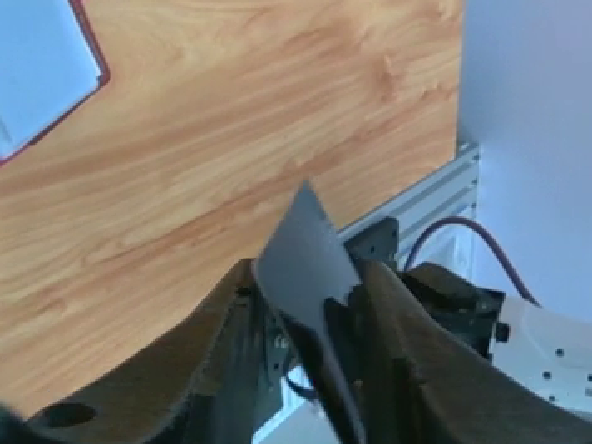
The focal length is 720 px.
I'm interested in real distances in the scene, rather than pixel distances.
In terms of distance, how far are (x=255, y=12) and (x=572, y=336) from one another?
0.297 metres

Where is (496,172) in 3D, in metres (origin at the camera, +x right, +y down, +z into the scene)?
(0.224, -0.056, 0.795)

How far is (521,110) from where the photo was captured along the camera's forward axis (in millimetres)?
752

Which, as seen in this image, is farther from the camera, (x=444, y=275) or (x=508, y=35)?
(x=508, y=35)

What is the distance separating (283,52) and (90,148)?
166 millimetres

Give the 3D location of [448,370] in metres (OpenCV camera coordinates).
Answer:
(0.019, 0.018, 0.089)

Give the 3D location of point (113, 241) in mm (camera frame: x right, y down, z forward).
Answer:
(-99, 10, 395)

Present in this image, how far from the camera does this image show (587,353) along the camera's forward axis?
463 millimetres

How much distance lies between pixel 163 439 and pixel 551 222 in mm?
772

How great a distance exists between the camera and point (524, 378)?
0.470m

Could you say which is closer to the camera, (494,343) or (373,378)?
(373,378)

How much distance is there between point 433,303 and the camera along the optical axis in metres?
0.499

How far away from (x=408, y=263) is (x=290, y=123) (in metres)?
0.260

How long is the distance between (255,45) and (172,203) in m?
0.115

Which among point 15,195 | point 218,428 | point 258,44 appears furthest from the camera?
point 258,44

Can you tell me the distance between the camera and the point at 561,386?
46.3 cm

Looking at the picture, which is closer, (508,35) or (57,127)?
(57,127)

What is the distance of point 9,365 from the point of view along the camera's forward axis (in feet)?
1.173

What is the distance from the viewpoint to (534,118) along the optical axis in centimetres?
74.7

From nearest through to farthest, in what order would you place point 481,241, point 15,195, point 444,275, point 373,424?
point 373,424 → point 15,195 → point 444,275 → point 481,241

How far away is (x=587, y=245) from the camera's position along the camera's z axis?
76.1cm

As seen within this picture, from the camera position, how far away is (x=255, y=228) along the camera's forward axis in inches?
19.63

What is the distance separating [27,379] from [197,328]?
0.978ft
